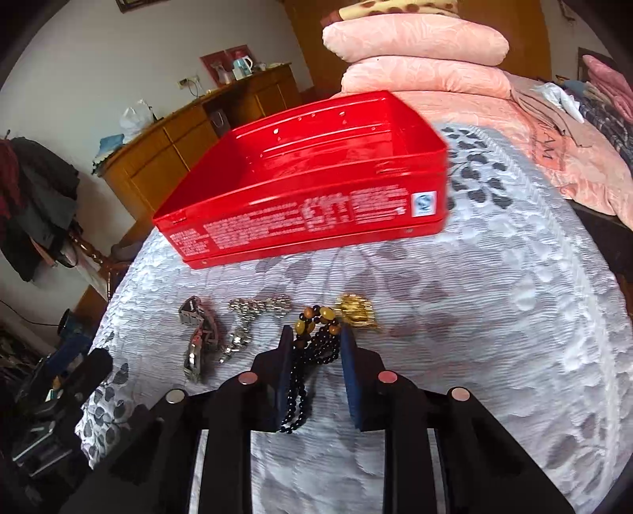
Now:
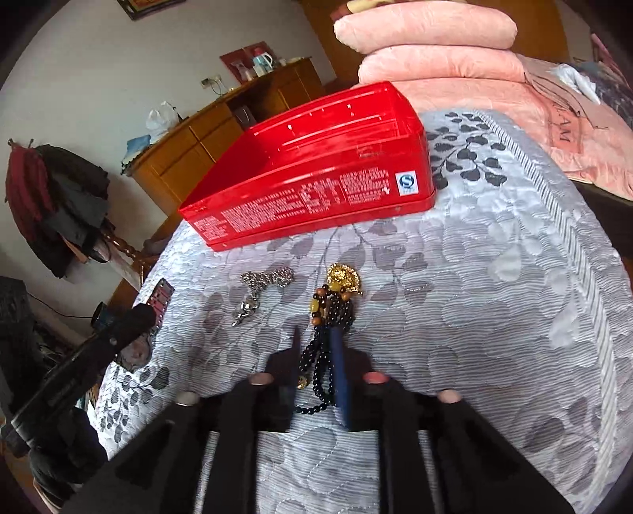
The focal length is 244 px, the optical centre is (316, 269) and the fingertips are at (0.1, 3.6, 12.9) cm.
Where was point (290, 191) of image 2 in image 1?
[291, 205]
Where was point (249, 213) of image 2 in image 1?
[237, 228]
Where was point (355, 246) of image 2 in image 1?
[362, 271]
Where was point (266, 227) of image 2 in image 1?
[256, 244]
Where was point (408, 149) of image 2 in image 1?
[432, 167]
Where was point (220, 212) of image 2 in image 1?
[202, 225]
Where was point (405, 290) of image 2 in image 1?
[426, 323]
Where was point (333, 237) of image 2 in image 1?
[336, 259]
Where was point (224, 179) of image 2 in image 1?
[203, 185]
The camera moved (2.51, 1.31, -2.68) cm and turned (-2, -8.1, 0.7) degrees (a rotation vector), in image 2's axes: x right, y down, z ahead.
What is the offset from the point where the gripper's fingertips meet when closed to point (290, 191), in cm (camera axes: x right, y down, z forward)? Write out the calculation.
Match in image 1: (291, 205)
Lens distortion: small
Without the rotation = (291, 205) rotated by (2, 8.1, -0.7) degrees = (325, 196)
Parallax in x = 325 - 290 = 35 px
Pixels from centre = 325 - 316 = 9 px
Depth = (focal length * move right - pixels from centre * move ahead) / parallax = (244 * 2.51 - 9 * (-2.68)) / 35 = (612.44 - (-24.12)) / 35 = 636.56 / 35 = 18.2 cm
Right of the camera ~ -2.0 cm
Down from the camera ~ -6.1 cm
Offset = (right, down, depth) - fingertips = (-2.0, -6.1, 18.2) - (0.1, 3.6, 12.9) = (-2.1, -9.7, 5.3) cm
Between the fingers? no
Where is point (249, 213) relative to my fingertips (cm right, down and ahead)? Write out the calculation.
Match in image 1: (237, 228)
Lens distortion: small
Without the rotation = (237, 228) rotated by (2, 8.1, -0.7) degrees = (273, 221)
Parallax in x = 273 - 249 = 24 px
Pixels from centre = 273 - 316 = -43 px
Depth = (focal length * move right - pixels from centre * move ahead) / parallax = (244 * 2.51 - (-43) * (-2.68)) / 24 = (612.44 - 115.24) / 24 = 497.2 / 24 = 20.7 cm
Right of the camera ~ -6.0 cm
Down from the camera ~ -5.0 cm
Offset = (right, down, depth) - fingertips = (-6.0, -5.0, 20.7) - (0.1, 3.6, 12.9) = (-6.1, -8.6, 7.8) cm
Between the fingers? no
